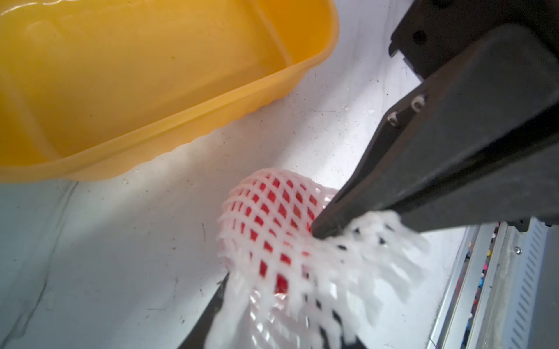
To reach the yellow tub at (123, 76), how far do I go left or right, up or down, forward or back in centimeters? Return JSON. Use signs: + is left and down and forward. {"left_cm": 12.0, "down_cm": -8.1, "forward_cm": 10.9}
